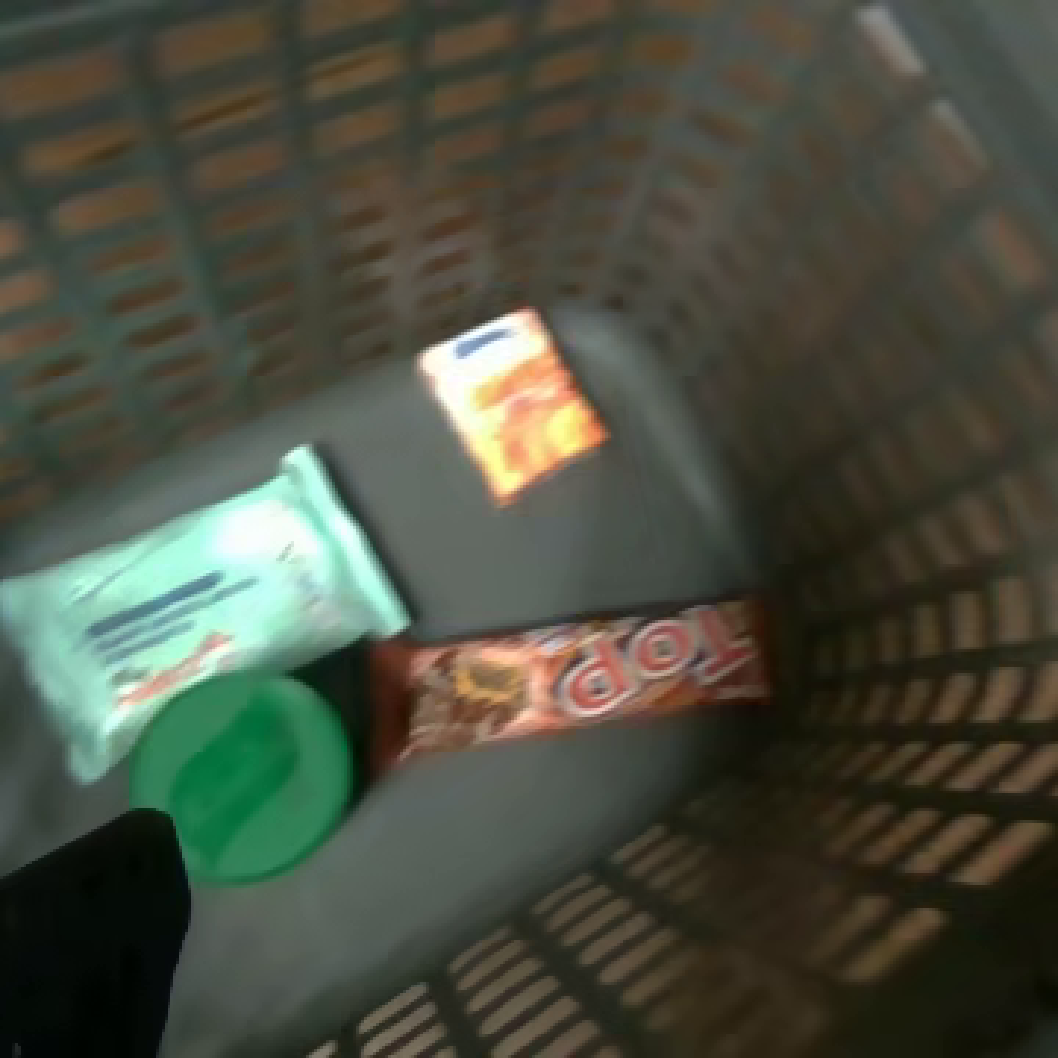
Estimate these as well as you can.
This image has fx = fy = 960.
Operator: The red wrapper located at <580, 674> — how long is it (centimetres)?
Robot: 16.7cm.
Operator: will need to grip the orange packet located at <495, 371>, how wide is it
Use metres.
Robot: 0.059m.
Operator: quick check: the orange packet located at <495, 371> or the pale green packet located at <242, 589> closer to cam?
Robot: The pale green packet.
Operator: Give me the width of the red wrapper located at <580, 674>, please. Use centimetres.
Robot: 4.3cm.
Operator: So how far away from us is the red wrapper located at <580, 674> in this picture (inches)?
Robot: 15.9in.
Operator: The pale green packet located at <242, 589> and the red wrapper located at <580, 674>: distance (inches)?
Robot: 5.5in.
